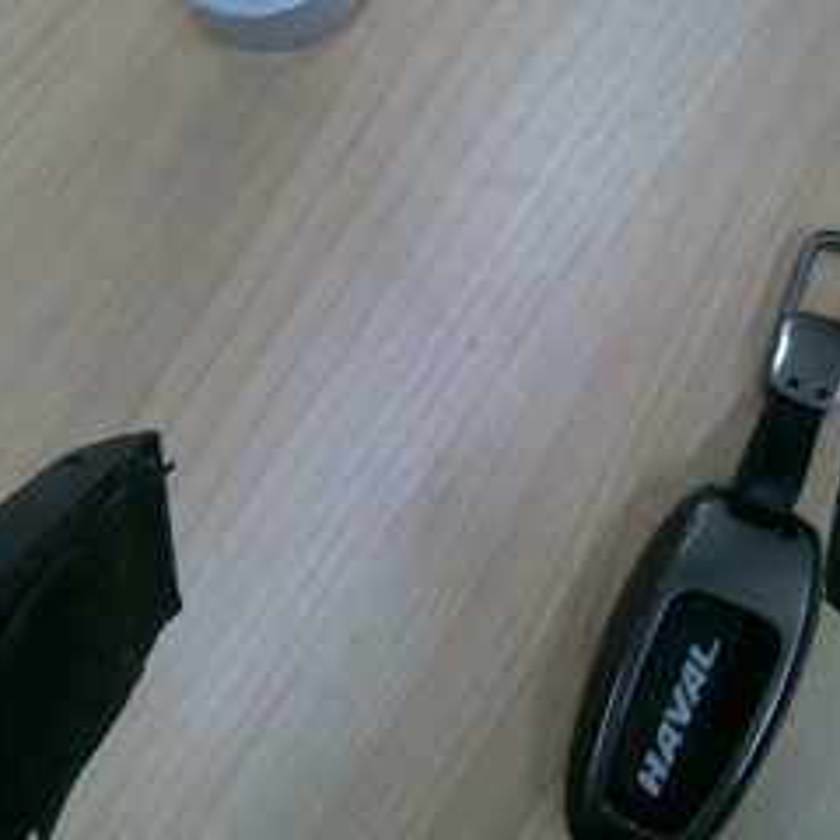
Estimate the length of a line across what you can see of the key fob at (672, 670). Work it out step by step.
True size ≈ 3.9 cm
Opposite edges: (604, 643), (779, 713)
Apparent size = √((779 - 604)² + (713 - 643)²) = 188 px
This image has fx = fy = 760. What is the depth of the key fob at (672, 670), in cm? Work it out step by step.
Distance = focal length × true size / apparent size = 760 × 3.9 / 188 = 15.8 cm
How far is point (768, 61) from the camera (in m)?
0.186
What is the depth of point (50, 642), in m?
0.069
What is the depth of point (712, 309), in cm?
18.4
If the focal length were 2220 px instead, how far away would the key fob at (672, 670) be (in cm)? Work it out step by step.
Distance = focal length × true size / apparent size = 2220 × 3.9 / 188 = 46.1 cm
